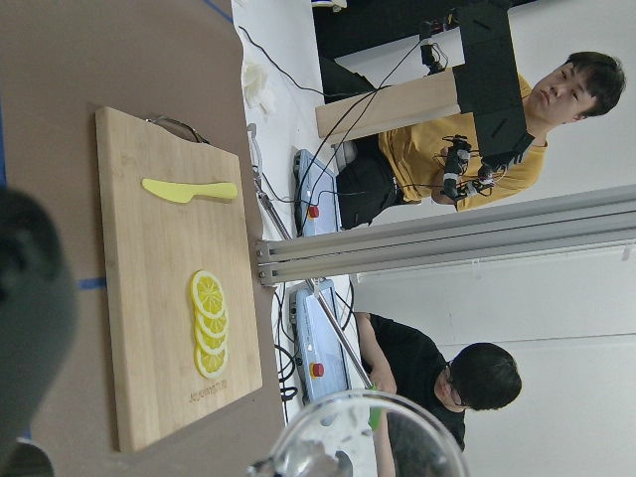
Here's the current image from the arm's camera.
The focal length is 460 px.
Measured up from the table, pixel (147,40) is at 0 centimetres.
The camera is 37 centimetres above the table.
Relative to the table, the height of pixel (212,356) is 2 centimetres.
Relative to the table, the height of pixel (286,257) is 5 centimetres.
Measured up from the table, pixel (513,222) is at 36 centimetres.
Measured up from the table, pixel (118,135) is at 2 centimetres.
